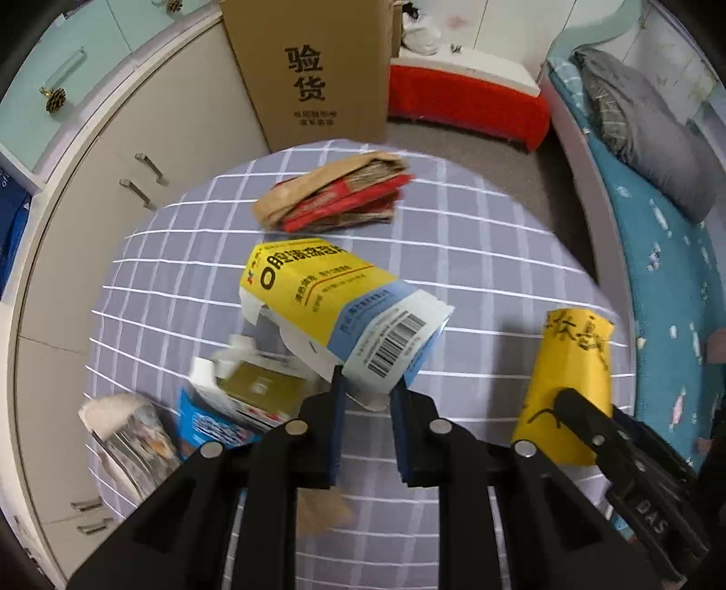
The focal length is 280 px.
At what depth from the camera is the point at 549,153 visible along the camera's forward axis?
1133mm

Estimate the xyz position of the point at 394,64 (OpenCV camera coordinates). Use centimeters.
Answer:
(11.7, -97.8, 82.4)

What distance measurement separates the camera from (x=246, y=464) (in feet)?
0.217

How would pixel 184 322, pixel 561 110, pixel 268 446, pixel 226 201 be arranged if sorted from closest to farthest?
pixel 268 446 → pixel 184 322 → pixel 226 201 → pixel 561 110

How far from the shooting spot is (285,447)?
0.224ft

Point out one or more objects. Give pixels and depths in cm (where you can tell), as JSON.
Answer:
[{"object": "blue packet", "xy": [204, 426], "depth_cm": 15.8}, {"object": "grey checked cloth", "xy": [476, 254], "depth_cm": 21.7}, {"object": "olive packet", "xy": [258, 385], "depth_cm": 15.7}, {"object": "bed", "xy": [671, 236]}, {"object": "tall cardboard box", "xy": [313, 72], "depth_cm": 61.2}]

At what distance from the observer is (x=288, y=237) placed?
8.80 inches

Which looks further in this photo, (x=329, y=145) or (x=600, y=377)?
(x=329, y=145)

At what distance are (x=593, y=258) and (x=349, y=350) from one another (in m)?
1.367

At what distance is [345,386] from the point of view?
11.1 centimetres

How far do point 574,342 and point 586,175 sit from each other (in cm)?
102.9

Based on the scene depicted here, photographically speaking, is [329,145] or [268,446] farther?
[329,145]

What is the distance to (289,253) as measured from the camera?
13.4cm

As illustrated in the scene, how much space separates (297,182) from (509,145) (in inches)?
57.45

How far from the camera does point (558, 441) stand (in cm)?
11.6

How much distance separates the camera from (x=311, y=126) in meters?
0.840

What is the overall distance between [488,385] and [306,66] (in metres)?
0.899

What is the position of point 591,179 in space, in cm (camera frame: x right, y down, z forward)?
(81.3, -44.7, 68.3)
